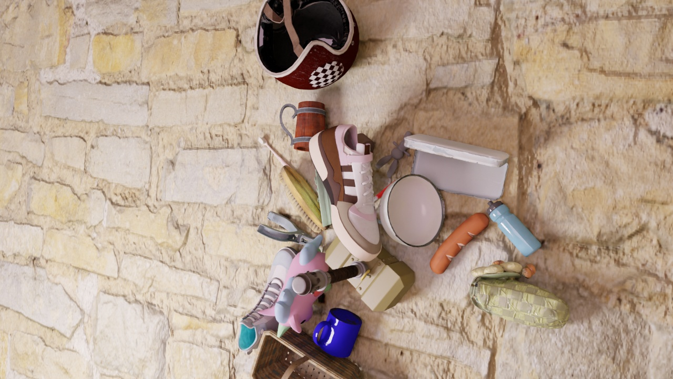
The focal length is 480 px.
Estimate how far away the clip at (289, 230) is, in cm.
121.4
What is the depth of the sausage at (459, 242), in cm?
101.6
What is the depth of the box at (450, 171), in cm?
99.4
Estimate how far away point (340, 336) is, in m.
1.073
